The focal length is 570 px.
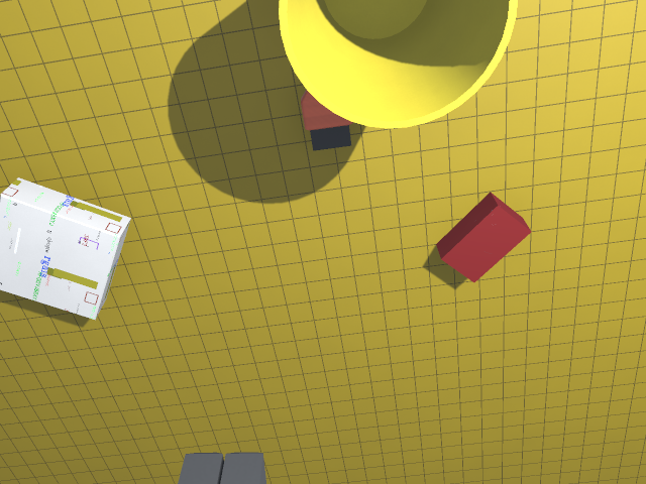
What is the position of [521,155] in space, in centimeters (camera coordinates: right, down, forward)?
(11.8, -5.1, 34.0)

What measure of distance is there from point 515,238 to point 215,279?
19.6 cm

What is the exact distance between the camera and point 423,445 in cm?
47.3

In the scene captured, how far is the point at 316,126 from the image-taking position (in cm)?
31.7

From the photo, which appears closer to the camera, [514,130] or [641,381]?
[514,130]

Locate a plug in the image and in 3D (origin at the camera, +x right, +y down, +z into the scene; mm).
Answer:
[324, 125], at (1, -65, 317)

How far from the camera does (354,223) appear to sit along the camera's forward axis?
36.3 cm

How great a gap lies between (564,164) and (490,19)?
15.0cm

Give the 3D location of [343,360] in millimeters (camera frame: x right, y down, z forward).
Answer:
(15, 88, 424)

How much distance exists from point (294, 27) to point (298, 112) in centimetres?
10.5

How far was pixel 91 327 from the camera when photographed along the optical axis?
407mm

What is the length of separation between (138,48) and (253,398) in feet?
0.882

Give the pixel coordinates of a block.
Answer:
(482, 238)

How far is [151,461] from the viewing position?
483 millimetres

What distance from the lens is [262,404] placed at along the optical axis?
0.448m

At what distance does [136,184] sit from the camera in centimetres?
34.8

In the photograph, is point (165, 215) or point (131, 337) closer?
point (165, 215)

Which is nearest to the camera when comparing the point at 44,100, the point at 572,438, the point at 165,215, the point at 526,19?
the point at 526,19

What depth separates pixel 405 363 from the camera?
426 millimetres

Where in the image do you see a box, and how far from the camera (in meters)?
[58,248], 0.344 meters
